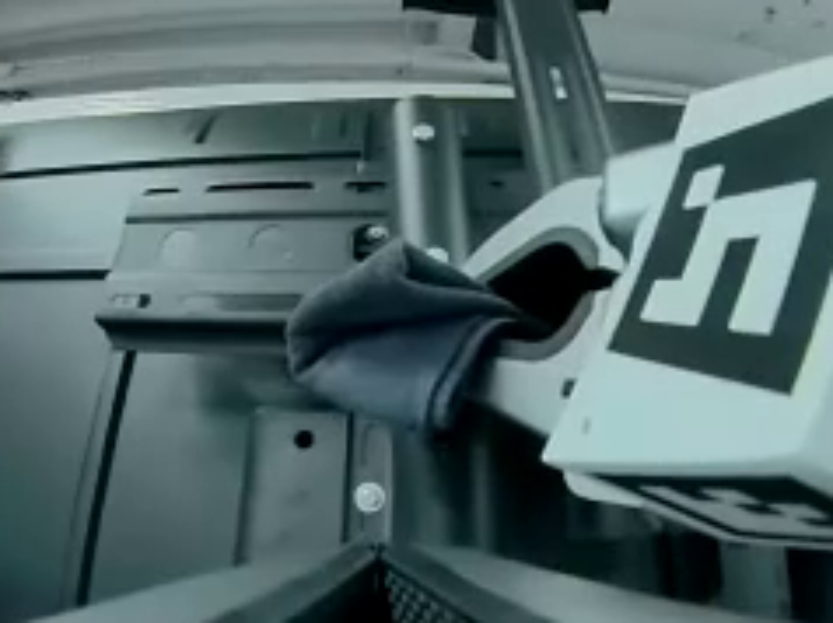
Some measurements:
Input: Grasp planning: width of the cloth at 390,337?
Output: ~60 mm
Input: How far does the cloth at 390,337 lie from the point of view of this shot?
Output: ~189 mm
